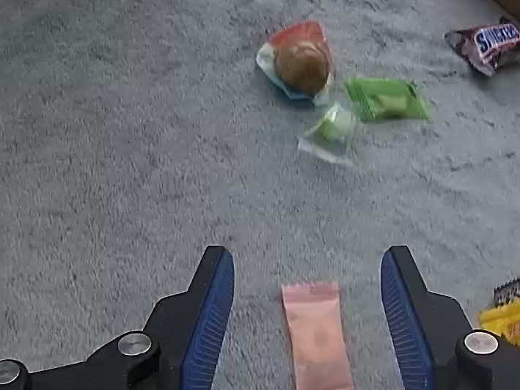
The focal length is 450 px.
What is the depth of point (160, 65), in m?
0.190
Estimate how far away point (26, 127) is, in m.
0.151
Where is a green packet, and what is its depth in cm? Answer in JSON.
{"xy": [379, 100], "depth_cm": 22.5}
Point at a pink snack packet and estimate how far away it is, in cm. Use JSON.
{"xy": [309, 304], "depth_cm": 15.8}
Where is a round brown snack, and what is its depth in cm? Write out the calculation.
Pixel: (301, 63)
Endpoints: (277, 50), (327, 78)
Apparent size = sqrt((327 - 277)^2 + (78 - 50)^2) = 57 px
Real size: about 2.7 cm
Distance = focal length * real size / apparent size = 450 * 2.7 / 57 = 21.3 cm
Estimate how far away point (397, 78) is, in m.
0.245
